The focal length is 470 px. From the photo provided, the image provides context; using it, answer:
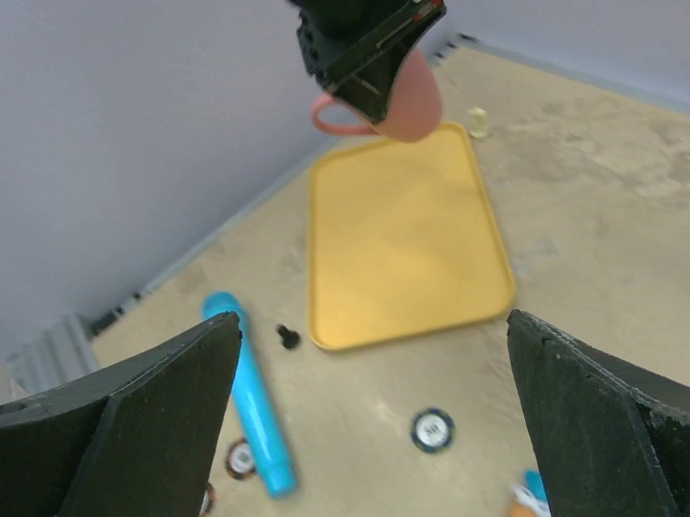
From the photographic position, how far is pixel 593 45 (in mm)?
595

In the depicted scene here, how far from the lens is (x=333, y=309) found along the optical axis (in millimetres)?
520

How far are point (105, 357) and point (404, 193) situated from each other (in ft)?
1.40

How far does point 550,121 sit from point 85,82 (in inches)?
21.59

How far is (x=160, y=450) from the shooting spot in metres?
0.10

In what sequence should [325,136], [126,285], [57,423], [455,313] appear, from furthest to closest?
[325,136] > [126,285] > [455,313] > [57,423]

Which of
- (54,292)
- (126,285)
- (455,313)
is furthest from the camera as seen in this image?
(126,285)

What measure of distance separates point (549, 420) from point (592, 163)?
0.49 metres

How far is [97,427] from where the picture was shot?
0.08 metres

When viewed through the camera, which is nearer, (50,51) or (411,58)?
(411,58)

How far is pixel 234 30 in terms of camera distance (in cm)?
59.1

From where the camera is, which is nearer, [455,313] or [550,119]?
[455,313]

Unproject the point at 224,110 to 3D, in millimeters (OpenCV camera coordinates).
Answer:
(-159, -197, 635)

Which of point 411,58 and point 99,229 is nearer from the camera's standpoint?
point 411,58

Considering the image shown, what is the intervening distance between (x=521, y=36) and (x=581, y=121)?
0.648 feet

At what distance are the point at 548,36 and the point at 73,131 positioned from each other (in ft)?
2.04

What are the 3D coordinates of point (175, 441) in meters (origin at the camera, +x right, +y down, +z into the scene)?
(-0.037, 0.040, 0.105)

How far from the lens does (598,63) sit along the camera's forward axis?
1.977 feet

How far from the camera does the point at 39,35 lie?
0.48 m

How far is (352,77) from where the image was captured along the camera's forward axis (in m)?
0.34

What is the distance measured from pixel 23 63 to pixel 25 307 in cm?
30.1

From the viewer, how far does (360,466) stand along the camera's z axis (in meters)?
0.41

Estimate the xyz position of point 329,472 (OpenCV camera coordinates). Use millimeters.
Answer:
(-14, 193, 420)
